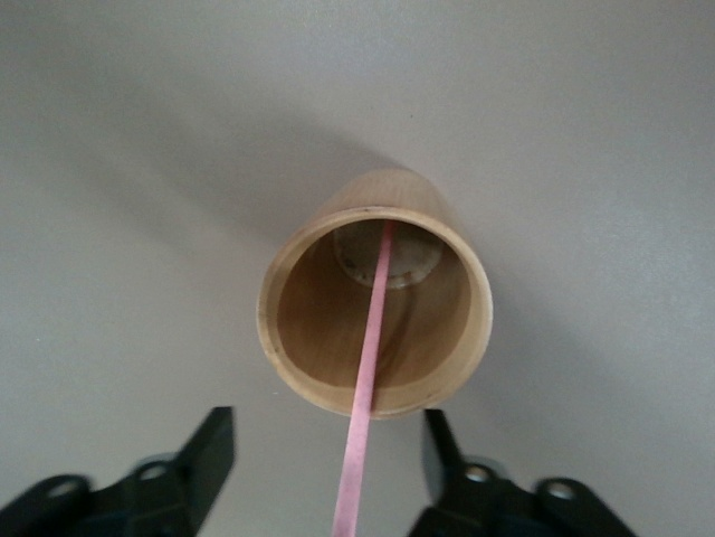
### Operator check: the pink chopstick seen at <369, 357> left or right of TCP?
Right

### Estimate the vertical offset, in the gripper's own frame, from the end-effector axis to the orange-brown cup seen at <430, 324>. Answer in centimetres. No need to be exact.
Up 3 centimetres

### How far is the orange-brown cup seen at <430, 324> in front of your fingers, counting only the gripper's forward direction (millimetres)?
43 millimetres

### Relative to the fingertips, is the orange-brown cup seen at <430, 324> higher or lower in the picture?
Higher

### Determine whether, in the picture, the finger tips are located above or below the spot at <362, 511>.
Above

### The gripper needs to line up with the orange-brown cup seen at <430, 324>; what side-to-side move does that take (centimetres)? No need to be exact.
Right 4 centimetres

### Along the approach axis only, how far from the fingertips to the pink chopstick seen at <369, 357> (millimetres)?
7 millimetres

